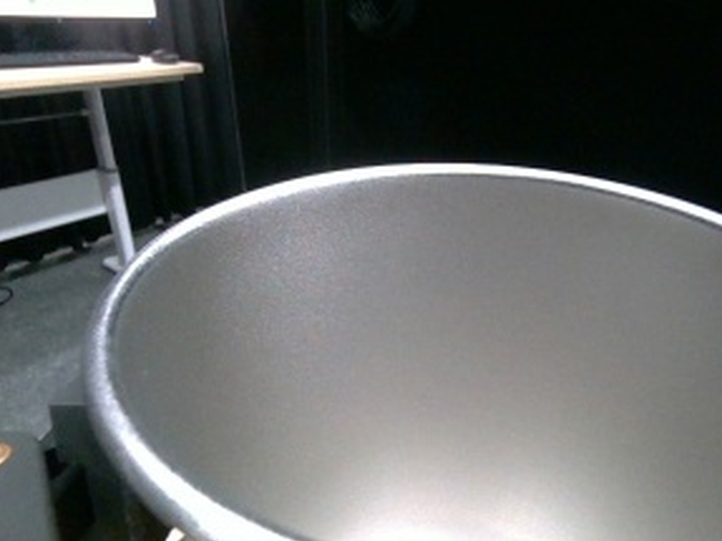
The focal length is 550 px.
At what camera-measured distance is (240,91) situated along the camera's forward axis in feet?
4.55

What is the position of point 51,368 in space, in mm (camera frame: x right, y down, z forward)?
(-822, 263, 1508)

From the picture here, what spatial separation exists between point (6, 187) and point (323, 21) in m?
1.18

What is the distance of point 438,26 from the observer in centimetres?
131.5

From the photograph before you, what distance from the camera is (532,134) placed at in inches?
48.46

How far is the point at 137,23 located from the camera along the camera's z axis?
1.88 m

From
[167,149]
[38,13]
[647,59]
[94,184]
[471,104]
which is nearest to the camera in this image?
[647,59]

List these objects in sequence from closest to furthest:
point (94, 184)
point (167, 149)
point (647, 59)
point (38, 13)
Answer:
point (647, 59) < point (38, 13) < point (94, 184) < point (167, 149)

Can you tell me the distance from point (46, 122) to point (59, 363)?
0.83 meters

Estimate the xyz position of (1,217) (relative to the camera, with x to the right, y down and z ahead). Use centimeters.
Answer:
(-107.4, -15.7, 171.3)

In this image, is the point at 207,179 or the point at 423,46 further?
the point at 207,179

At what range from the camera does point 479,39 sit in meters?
1.26

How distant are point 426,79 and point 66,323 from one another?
4.202 feet

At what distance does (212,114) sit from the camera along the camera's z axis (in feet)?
7.83

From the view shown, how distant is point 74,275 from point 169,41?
35.19 inches

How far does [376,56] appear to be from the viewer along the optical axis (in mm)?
1444

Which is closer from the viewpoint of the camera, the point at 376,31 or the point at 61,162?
the point at 376,31

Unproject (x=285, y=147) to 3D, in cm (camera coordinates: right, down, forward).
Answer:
(-20.2, -33.6, 151.6)

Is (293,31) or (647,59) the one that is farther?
(293,31)

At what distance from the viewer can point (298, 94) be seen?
148.8cm

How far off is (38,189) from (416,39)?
1.24 metres

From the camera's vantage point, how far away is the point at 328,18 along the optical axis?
1.42 metres

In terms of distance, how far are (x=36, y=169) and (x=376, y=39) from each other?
4.024 ft
